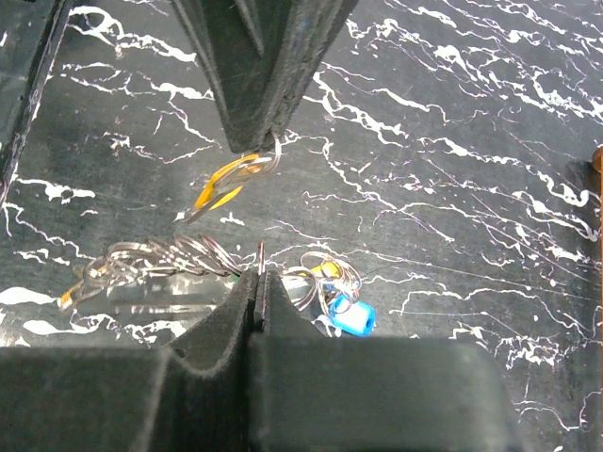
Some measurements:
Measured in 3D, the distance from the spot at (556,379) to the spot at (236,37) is 0.375 m.
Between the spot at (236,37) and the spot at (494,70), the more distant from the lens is the spot at (494,70).
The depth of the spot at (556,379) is 0.352 m.
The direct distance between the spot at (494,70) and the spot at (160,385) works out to 0.537 m.
